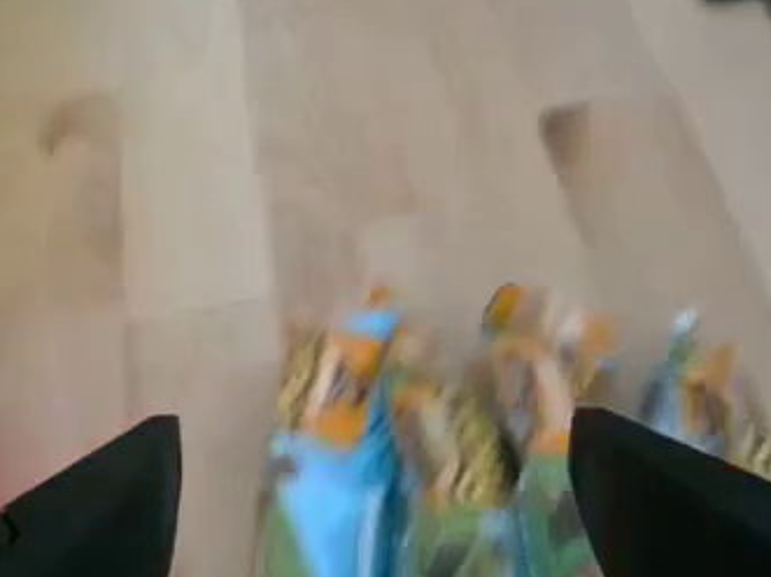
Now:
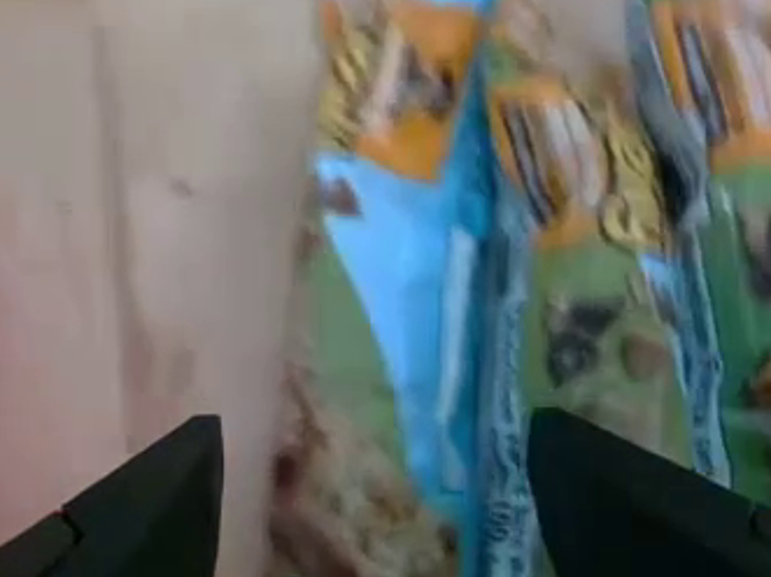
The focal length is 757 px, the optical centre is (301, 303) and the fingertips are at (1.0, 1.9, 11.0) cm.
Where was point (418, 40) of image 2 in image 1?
[344, 354]
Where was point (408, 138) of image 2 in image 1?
[336, 423]
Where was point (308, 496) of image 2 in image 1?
out of view
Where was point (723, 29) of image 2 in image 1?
[533, 358]
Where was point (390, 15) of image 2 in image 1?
[326, 335]
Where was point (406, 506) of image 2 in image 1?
out of view
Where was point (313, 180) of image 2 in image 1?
[269, 453]
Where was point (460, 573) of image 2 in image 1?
out of view
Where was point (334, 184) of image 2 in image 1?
[281, 458]
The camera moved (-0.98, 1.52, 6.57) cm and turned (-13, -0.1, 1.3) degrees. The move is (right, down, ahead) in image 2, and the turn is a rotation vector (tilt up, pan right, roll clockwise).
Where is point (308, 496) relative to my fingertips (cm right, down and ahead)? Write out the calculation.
Same point in image 1: out of view, so can't triangulate
Depth ≈ 11.2 cm
Right of the camera = (x − centre x) × depth ÷ focal length = (308 − 301) × 11.2 ÷ 757 = 0.1 cm
Down from the camera = (y − centre y) × depth ÷ focal length = (496 − 303) × 11.2 ÷ 757 = 2.9 cm
From the fingertips = (right, down, depth) − fingertips = (0.1, 2.9, 11.2) − (1.0, 1.9, 11.0) = (-0.9, 1.0, 0.2) cm
Between the fingers? yes
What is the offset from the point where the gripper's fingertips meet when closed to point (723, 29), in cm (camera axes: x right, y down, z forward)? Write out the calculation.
Same point in image 1: (533, 358)
Lens distortion: small
With the camera's turn undone = (533, 358) rotated by (13, 0.1, -1.3) degrees = (536, 180)
Shift in x = 536 − 723 = -187 px
Pixels from centre = 536 − 301 = 235 px
Depth = (focal length × move right − pixels from centre × move ahead) ÷ shift = (757 × (-0.98) − 235 × 6.57) ÷ (-187) = (-741.86 − 1543.95) ÷ (-187) = -2285.81 ÷ (-187) = 12.2 cm
Right of the camera = (x − centre x) × depth ÷ focal length = (723 − 301) × 12.2 ÷ 757 = 6.8 cm
Down from the camera = (y − centre y) × depth ÷ focal length = (29 − 303) × 12.2 ÷ 757 = -4.4 cm
From the fingertips = (right, down, depth) − fingertips = (6.8, -4.4, 12.2) − (1.0, 1.9, 11.0) = (5.8, -6.3, 1.2) cm
Between the fingers? no
